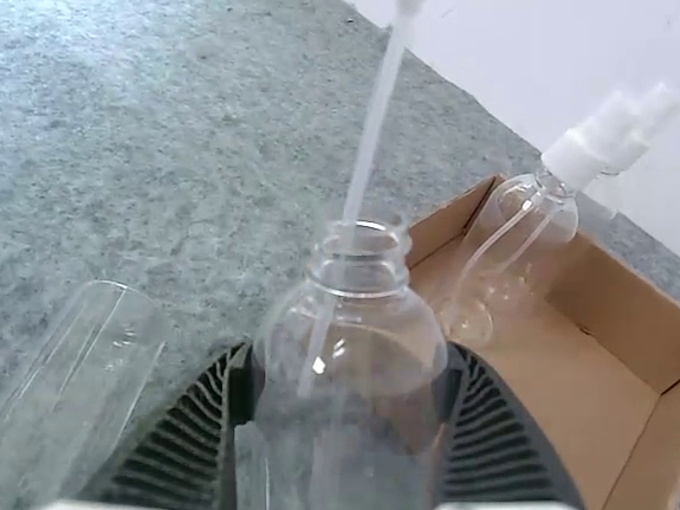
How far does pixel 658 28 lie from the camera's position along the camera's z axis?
0.369m

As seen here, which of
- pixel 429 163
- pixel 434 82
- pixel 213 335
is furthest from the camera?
pixel 434 82

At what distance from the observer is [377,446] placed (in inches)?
4.43

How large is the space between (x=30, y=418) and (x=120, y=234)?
0.324 feet

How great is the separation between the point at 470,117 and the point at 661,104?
9.65 inches

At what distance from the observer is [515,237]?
254 mm

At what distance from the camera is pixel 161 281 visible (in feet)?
0.864

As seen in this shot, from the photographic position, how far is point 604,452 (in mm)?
269

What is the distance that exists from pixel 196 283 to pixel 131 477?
192 millimetres

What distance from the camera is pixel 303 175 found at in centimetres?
34.8

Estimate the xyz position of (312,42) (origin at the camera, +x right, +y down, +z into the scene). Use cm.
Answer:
(-2.4, -18.9, 47.2)

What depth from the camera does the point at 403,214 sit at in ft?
1.153

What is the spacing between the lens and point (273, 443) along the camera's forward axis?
117mm

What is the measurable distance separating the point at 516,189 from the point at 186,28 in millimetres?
312

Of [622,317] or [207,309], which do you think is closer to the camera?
[207,309]

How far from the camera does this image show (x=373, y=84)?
453mm

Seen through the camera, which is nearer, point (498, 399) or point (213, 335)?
point (498, 399)

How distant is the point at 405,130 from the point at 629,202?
0.632 ft

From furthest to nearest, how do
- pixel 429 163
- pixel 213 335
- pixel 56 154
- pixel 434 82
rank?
pixel 434 82
pixel 429 163
pixel 56 154
pixel 213 335

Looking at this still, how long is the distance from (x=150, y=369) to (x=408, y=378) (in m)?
0.159

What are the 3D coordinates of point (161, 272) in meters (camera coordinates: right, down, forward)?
(-0.088, 0.009, 0.267)

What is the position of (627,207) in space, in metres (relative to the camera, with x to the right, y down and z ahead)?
(0.235, -0.039, 0.431)

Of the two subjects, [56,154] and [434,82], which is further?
[434,82]
